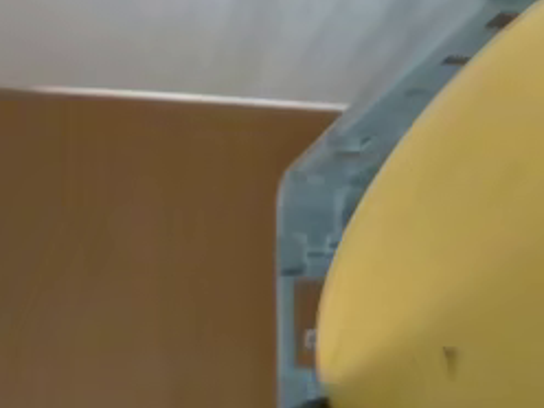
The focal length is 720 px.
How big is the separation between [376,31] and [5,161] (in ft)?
1.021

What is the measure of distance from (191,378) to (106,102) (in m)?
0.235

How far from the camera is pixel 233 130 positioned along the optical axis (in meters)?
0.632

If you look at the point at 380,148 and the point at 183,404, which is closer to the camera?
the point at 380,148

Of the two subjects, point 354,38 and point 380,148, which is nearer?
point 380,148

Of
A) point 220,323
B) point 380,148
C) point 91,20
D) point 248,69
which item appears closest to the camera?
point 380,148

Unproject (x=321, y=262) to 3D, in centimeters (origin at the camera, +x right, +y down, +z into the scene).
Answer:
(3.6, 4.1, 50.6)

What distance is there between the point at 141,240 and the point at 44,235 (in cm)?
7.1

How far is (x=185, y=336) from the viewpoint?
598 millimetres

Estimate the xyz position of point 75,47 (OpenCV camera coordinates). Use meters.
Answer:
(-0.131, -0.108, 0.521)

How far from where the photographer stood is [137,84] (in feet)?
1.955

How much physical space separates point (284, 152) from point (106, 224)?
0.156 meters

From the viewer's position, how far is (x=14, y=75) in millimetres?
584

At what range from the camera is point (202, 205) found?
2.024ft

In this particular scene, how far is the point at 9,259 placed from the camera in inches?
23.22

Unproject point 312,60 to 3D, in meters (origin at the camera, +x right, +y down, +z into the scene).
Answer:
(0.032, -0.107, 0.531)

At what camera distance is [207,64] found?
55.1 cm

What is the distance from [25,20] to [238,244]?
0.776 feet

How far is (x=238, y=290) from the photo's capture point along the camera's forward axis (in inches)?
23.99

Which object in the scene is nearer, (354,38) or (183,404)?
(354,38)

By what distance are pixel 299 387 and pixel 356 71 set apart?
23.8 cm

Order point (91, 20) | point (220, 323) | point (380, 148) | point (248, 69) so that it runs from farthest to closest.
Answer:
point (220, 323) > point (248, 69) > point (91, 20) > point (380, 148)

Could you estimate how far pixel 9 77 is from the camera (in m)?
0.591
